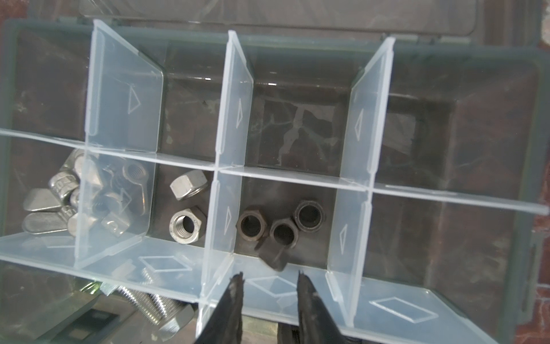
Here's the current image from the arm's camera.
what is distance of the wing nuts at x=59, y=205 to the camera
A rough figure will do.
=> around 13 cm
Could you tell me how far apart the black nuts at x=279, y=226 and the tilted nut at x=272, y=259 really are? A rough figure will do.
=> around 2 cm
Find the distance between the tilted nut at x=272, y=259 and the camera. A rough figure will do.
=> around 13 cm
Estimate the true distance between the spot at pixel x=70, y=235 and the wing nuts at x=59, y=205. A rough figure will do.
=> around 2 cm
What's the distance from my viewpoint to the spot at pixel x=197, y=24? A rough figure will do.
=> around 15 cm
Please report the distance between the lens and the black nuts at x=279, y=226. A rough figure will do.
=> around 14 cm
How far from the camera would you say the spot at pixel x=488, y=224 is? A rough figure will do.
=> around 13 cm
